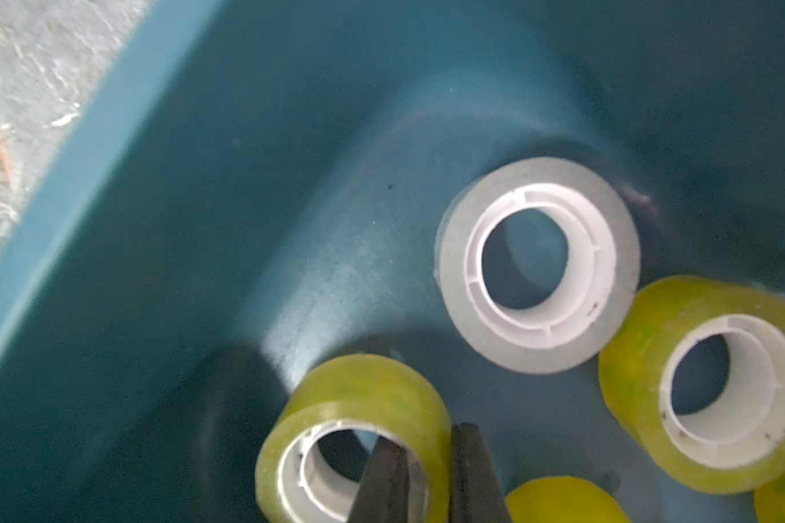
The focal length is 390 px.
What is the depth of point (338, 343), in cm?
10.7
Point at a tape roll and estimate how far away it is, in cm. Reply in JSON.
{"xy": [360, 392], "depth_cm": 8.7}
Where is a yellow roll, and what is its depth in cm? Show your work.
Location: (727, 447)
Opposite edges: (661, 467), (769, 293)
Size in pixels = √((769 - 661)² + (467 - 293)²) = 205 px
True size ≈ 4.8 cm
Distance from the camera = focal length · true size / size in pixels = 390 · 4.8 / 205 = 9.1 cm
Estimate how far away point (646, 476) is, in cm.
11.4
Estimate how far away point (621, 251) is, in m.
0.09
